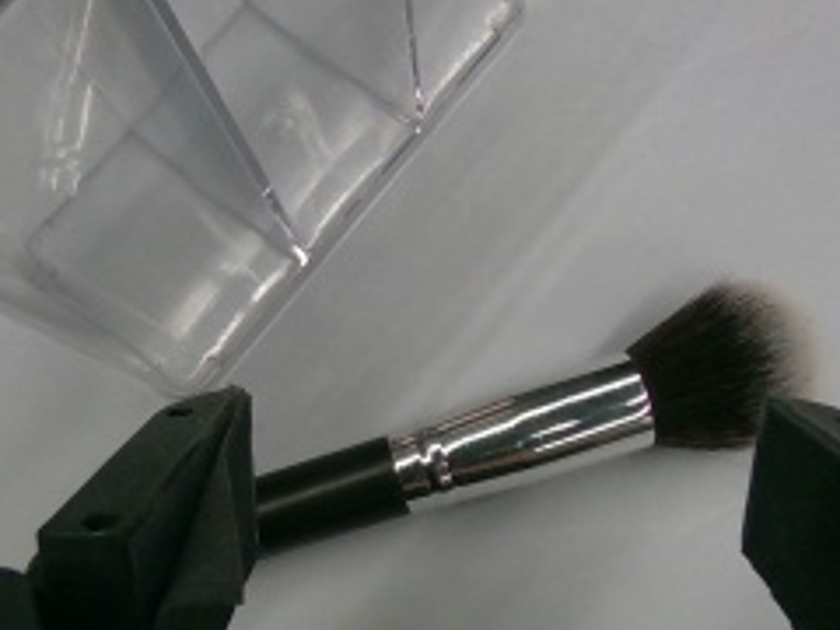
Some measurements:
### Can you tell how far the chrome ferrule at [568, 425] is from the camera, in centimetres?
14.7 centimetres

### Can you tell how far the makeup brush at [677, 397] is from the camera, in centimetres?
14.7 centimetres

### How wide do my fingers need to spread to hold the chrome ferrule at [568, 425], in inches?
0.6 inches

